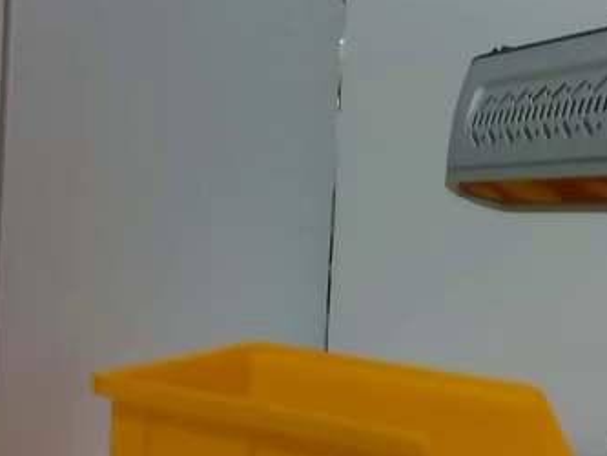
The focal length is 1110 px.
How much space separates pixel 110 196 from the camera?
2.349ft

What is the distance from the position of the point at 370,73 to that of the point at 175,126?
0.852 feet

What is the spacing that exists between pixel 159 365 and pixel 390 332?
416 millimetres

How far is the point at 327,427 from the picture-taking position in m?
0.48

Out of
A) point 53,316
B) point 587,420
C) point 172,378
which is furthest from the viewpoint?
point 587,420

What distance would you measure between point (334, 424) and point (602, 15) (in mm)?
535

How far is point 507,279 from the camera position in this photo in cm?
93.2

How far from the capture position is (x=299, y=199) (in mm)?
935

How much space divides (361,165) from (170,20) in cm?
28.0

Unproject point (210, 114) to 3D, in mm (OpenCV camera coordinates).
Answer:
(-68, -83, 808)

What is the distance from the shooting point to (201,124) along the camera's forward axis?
79.9cm

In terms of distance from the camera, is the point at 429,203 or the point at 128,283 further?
the point at 429,203

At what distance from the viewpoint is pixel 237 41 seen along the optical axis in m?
0.83

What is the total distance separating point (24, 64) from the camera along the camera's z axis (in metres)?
0.64

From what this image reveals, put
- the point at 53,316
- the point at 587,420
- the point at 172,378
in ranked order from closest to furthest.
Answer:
the point at 172,378 → the point at 53,316 → the point at 587,420

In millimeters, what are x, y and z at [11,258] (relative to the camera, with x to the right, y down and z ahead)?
(-167, 17, 642)

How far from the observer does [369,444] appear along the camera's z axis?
472 millimetres

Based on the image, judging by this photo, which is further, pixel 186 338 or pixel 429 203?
pixel 429 203

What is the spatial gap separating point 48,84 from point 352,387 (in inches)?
9.90

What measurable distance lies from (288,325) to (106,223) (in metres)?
0.26

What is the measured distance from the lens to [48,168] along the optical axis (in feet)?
2.17

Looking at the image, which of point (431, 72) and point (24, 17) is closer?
point (24, 17)

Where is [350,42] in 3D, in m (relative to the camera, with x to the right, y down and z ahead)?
(0.042, -0.165, 0.982)
